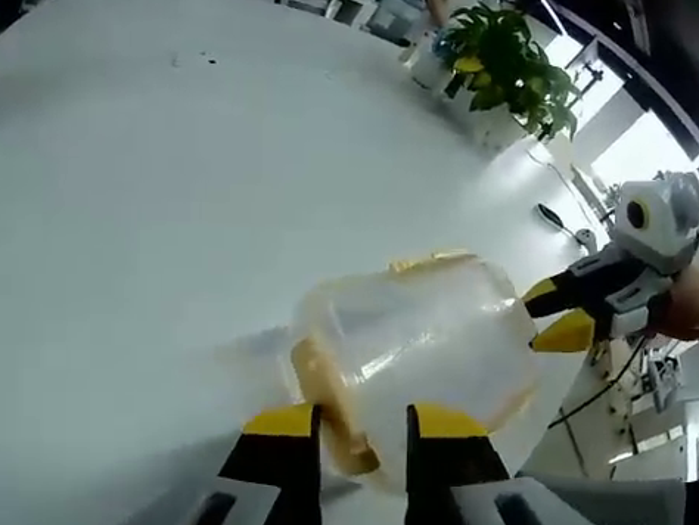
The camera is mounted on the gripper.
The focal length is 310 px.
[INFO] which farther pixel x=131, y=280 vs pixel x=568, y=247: pixel x=568, y=247
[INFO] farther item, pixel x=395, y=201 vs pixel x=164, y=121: pixel x=395, y=201
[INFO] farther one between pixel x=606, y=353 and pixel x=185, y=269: pixel x=606, y=353
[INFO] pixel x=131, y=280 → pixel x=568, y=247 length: 80.9 cm
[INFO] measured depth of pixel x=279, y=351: 19.0 cm
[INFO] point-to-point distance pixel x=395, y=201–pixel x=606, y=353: 342.5 cm
